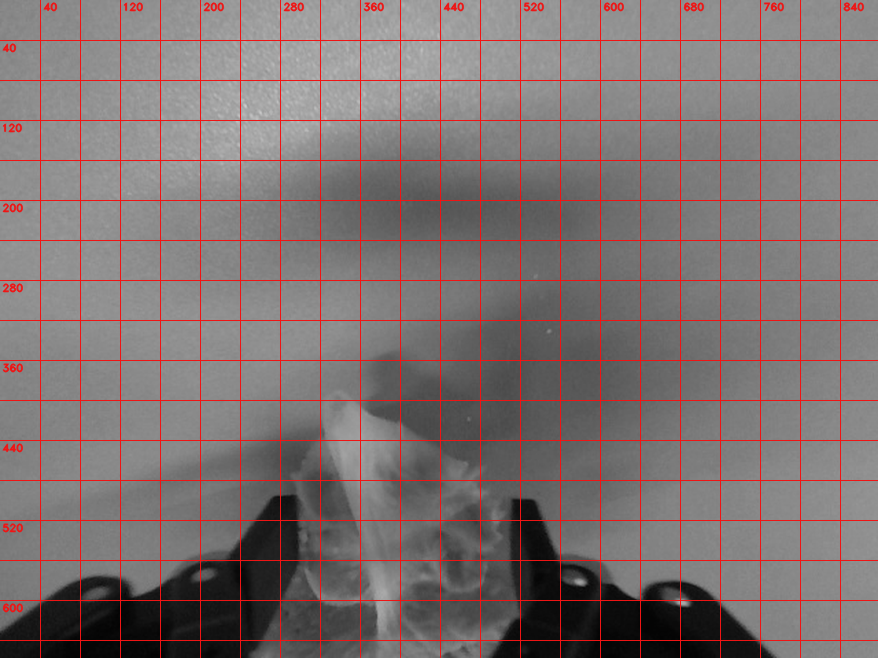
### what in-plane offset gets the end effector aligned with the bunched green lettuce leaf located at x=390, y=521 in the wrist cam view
3 mm to the left / 12 mm up.

